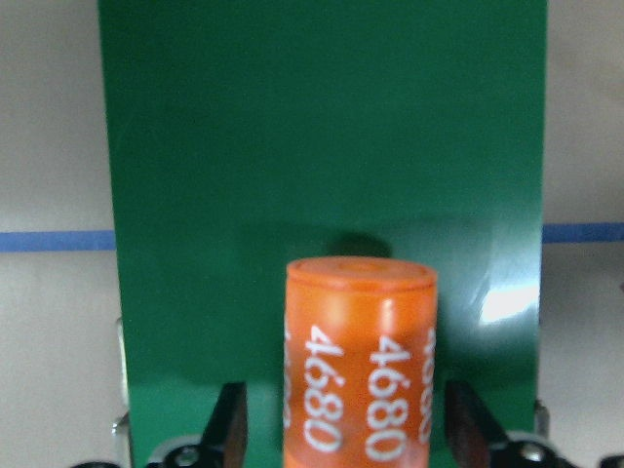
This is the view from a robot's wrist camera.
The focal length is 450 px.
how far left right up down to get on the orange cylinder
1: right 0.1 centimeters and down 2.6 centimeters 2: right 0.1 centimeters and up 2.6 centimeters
2
